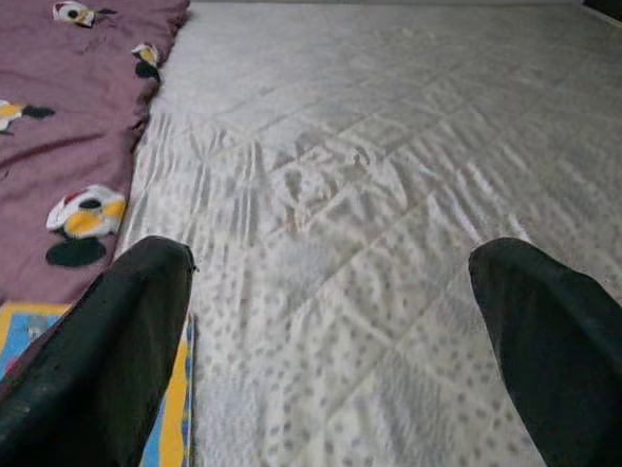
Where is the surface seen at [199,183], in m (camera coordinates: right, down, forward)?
(-0.151, -0.068, 0.580)

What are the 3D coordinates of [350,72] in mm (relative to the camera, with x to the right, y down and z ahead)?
(80, -329, 880)

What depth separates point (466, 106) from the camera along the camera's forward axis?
79.0cm

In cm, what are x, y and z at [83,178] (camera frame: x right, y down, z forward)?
(-28.9, -7.1, 54.2)

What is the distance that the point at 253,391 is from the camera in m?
0.37

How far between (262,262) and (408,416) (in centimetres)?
21.5

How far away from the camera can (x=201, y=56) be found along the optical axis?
3.010ft

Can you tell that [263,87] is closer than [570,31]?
Yes

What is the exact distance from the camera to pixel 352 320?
0.42 m

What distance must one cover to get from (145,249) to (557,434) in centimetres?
8.1

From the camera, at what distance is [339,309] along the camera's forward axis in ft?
1.42

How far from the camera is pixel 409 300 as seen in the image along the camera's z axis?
1.460 feet

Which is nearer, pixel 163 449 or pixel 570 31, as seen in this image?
pixel 163 449

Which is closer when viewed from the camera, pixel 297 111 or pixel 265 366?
pixel 265 366

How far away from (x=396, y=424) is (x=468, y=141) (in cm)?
49.1

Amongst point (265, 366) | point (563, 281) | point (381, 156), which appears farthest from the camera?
point (381, 156)

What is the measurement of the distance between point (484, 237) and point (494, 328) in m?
0.46

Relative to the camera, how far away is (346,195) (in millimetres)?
571

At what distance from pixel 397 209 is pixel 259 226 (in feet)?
0.58

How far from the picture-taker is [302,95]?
0.79 metres

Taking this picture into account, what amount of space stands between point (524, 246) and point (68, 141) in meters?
0.65

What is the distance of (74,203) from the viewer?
0.51m

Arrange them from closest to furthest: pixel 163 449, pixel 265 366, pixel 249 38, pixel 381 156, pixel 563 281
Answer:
pixel 563 281 → pixel 163 449 → pixel 265 366 → pixel 381 156 → pixel 249 38
